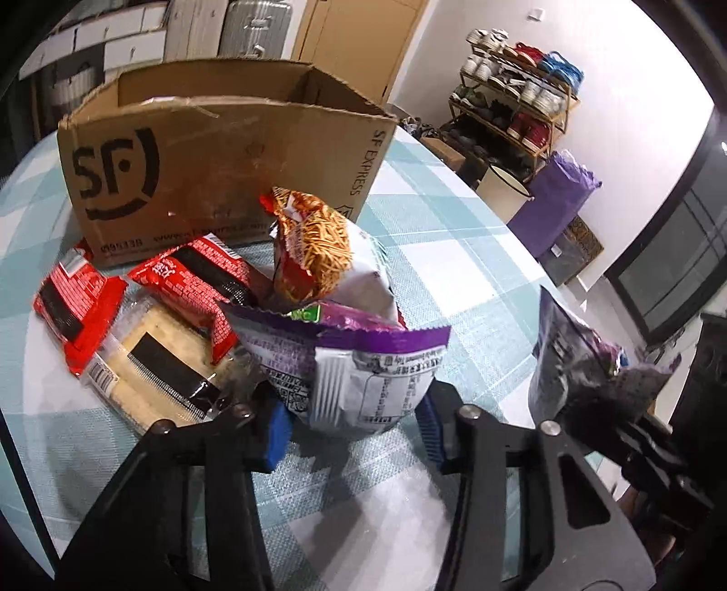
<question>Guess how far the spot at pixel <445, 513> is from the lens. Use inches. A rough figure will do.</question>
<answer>5 inches</answer>
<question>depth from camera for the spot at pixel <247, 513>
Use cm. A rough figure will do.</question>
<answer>5 centimeters</answer>
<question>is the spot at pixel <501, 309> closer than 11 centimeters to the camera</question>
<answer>no</answer>
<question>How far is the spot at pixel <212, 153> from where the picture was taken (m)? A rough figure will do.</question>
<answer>0.12 meters</answer>
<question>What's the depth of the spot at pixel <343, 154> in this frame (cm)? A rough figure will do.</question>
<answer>16 centimeters</answer>
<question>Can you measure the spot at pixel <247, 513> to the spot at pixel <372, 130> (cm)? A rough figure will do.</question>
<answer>18 centimeters</answer>
